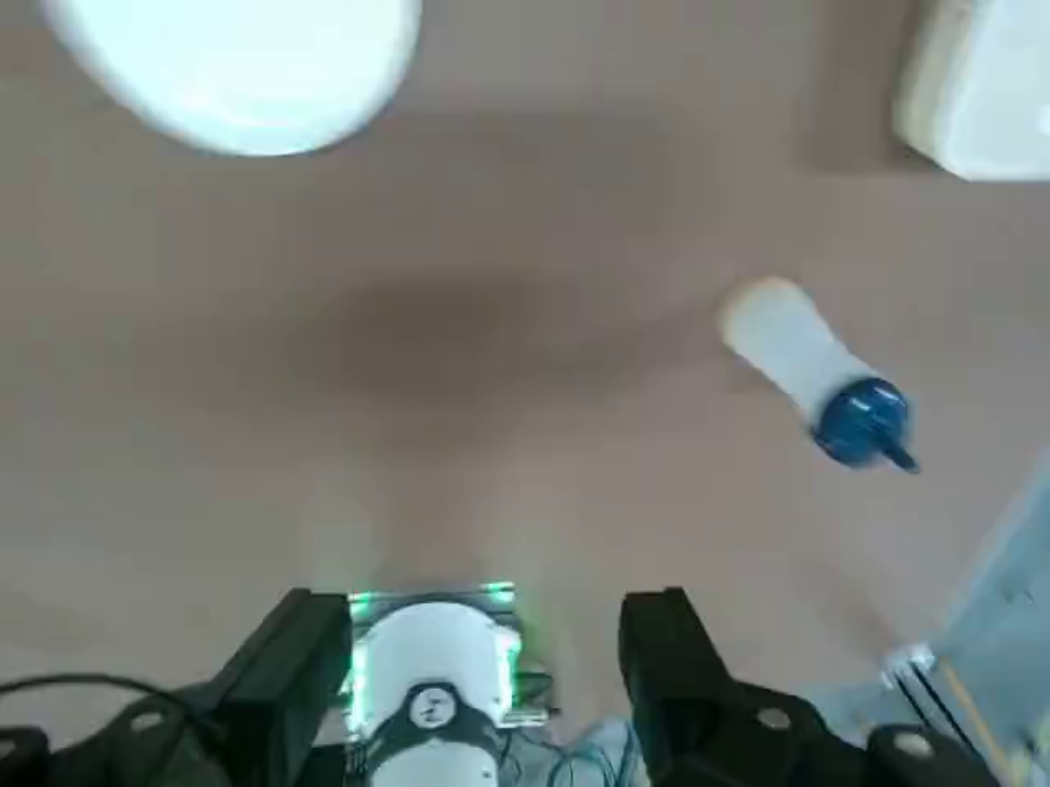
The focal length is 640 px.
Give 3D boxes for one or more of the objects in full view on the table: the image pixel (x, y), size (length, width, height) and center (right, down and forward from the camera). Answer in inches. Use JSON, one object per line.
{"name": "white bottle with blue cap", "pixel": [850, 410], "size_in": [2.3, 2.1, 6.8], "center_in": [7.9, -0.9, 17.8]}

